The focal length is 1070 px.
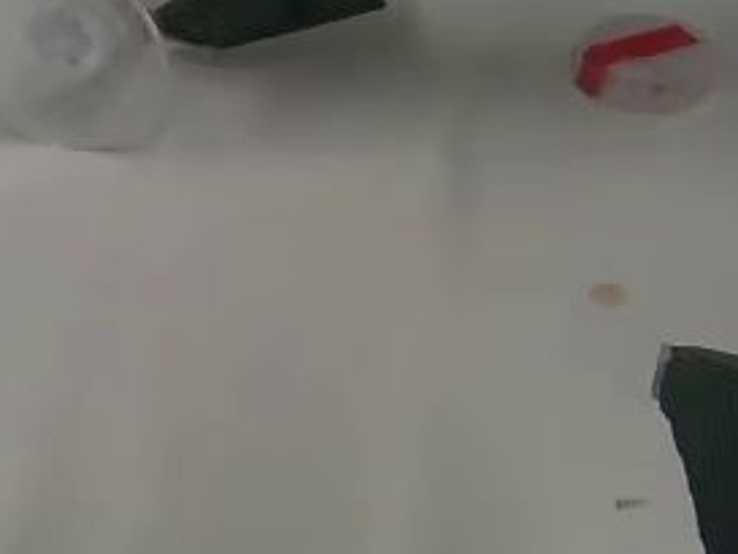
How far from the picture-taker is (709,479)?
0.326 feet

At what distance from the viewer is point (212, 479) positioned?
0.230 meters

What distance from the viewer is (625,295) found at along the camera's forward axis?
27.9 cm

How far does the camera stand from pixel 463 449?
0.240 m

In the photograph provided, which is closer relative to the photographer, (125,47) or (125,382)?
(125,382)

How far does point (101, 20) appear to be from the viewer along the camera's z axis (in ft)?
1.095

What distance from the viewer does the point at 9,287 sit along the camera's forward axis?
0.273m

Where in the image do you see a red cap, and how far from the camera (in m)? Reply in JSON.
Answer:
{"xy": [633, 63], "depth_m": 0.341}

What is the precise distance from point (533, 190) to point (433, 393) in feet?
0.269

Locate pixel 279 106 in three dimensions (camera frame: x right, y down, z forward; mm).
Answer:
(-28, -53, 334)

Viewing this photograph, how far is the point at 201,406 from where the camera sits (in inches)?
9.64

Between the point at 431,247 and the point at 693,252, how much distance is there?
0.068 meters

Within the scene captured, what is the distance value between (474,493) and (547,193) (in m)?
0.107

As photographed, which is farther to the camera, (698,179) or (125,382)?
(698,179)

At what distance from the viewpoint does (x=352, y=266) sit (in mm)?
283

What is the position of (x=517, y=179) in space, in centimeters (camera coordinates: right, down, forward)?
(4.1, -2.8, 31.2)

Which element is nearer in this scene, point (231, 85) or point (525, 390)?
point (525, 390)
